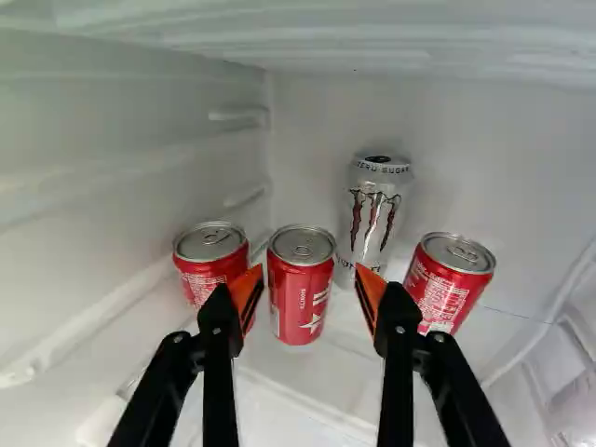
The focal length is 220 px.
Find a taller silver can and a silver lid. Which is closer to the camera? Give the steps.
Taller silver can: pixel (374, 217), depth ~ 20.9 cm
Silver lid: pixel (210, 243), depth ~ 17.3 cm
Comparison: 17.3 < 20.9
Closer to the camera: silver lid
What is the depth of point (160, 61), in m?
0.14
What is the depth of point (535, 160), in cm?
20.3
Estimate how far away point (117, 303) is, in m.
0.15
